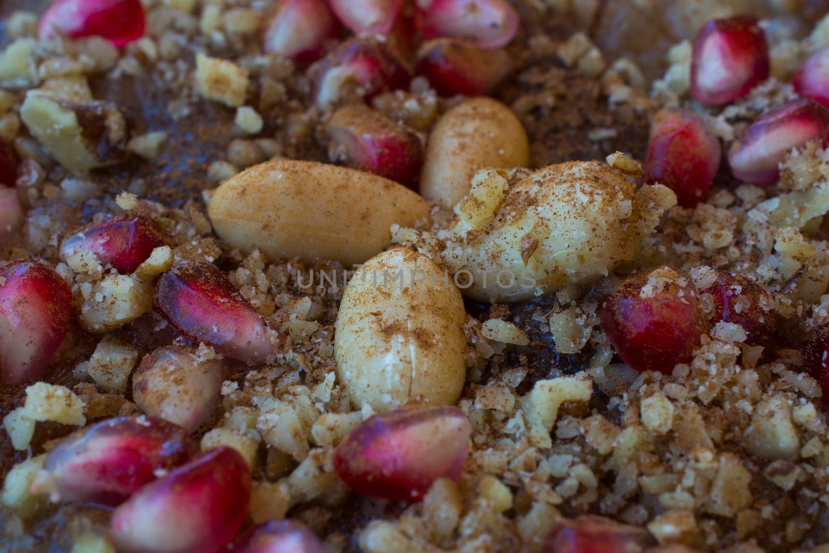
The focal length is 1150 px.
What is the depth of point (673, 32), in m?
0.10
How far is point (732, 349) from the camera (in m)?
0.07
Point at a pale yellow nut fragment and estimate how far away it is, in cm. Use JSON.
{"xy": [58, 132], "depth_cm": 8.8}
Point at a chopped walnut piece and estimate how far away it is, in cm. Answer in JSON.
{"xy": [76, 130], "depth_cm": 8.8}
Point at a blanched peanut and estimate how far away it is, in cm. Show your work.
Location: (548, 228)
Endpoints: (442, 256), (675, 196)
Size in pixels = sqrt((675 - 442)^2 + (256 - 196)^2) = 241 px
Real size: about 1.6 cm
Distance from the camera = focal length * real size / size in pixels = 1150 * 1.6 / 241 = 7.6 cm
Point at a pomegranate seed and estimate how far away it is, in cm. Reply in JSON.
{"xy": [112, 460], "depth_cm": 6.9}
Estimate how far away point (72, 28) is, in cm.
9.6
